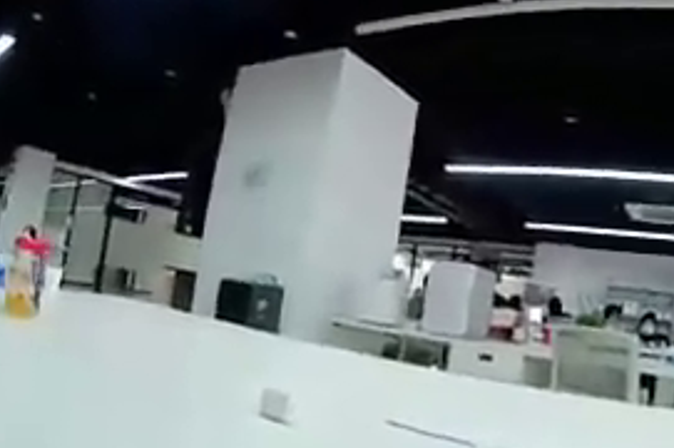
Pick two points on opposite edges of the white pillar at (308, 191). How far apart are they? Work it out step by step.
Real span ≈ 151.2 cm
Opposite edges: (214, 172), (402, 210)
Span in the image = √((402 − 214)² + (210 − 172)²) = 192 px
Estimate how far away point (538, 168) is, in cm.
516.1
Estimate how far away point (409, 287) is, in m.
3.304
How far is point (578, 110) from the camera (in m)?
4.045
